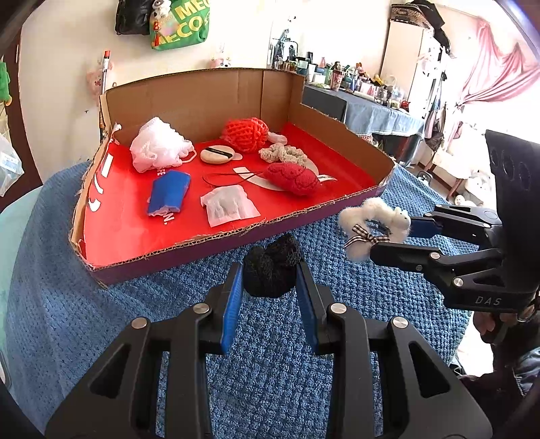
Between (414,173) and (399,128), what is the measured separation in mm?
894

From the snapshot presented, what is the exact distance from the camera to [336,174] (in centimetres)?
31.4

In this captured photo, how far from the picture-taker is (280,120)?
0.409 meters

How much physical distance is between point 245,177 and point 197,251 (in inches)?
5.72

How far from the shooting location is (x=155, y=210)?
0.206 m

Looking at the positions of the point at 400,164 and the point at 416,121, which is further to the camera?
the point at 400,164

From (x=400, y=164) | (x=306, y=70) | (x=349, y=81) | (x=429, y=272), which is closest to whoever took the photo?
(x=429, y=272)

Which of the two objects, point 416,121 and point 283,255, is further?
point 416,121

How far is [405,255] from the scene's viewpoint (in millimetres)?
118

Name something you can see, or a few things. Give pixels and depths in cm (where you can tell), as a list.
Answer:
- blue knitted cloth [101, 304]: 12.8 cm
- black scrunchie [272, 270]: 11.3 cm
- cardboard tray [304, 209]
- red scrunchie [294, 177]: 24.9 cm

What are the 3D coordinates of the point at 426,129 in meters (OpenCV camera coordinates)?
(1.788, -0.978, 1.696)

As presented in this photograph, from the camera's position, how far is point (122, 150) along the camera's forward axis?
0.269 meters

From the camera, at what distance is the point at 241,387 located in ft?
0.355

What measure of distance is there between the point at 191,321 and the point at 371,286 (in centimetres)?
17.5

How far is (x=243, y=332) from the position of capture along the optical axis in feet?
0.463

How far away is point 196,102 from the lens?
30.6 centimetres

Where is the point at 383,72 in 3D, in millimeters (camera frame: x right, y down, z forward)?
(1207, -1497, 1536)

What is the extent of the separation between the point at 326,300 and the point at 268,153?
26.8 cm
